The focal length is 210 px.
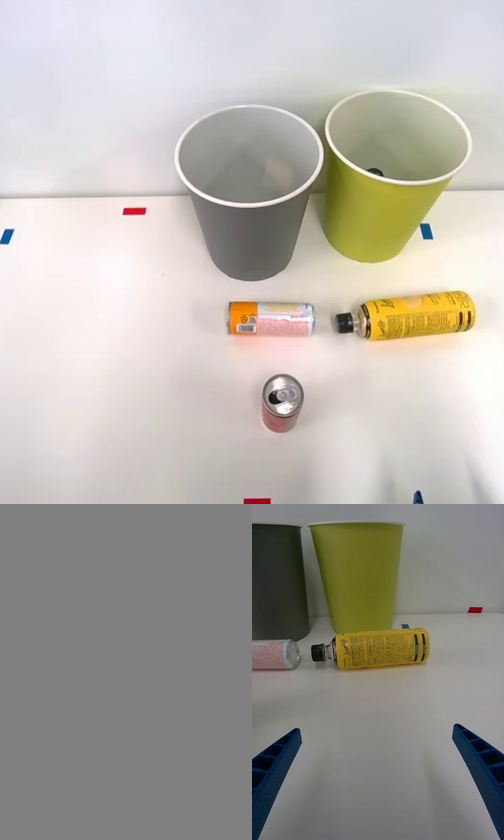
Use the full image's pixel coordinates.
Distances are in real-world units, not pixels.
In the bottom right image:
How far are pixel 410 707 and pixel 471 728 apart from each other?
8.3 cm

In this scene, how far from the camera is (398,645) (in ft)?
1.15

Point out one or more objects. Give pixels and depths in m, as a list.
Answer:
- yellow bottle (378, 648): 0.346 m
- light green bin (358, 575): 0.409 m

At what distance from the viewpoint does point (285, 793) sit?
19.6 centimetres

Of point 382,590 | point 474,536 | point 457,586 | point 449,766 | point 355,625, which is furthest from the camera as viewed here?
point 457,586

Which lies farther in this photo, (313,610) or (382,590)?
(313,610)

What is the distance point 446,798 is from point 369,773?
7.7 cm

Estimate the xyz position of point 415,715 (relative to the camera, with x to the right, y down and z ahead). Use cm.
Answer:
(5.2, 5.9, 28.1)

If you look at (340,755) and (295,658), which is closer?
(340,755)

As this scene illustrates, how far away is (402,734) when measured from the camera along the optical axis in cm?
25.4

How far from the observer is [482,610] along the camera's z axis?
2.107 ft

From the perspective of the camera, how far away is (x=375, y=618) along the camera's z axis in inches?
18.92

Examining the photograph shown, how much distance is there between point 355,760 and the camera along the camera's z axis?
22.5 cm

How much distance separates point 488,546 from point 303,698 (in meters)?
0.60

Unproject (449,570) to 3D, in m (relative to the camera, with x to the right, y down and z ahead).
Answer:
(0.200, -0.284, 0.569)

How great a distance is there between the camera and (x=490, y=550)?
54.5 cm

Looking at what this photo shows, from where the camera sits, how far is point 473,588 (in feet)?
1.98

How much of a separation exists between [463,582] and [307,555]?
433mm
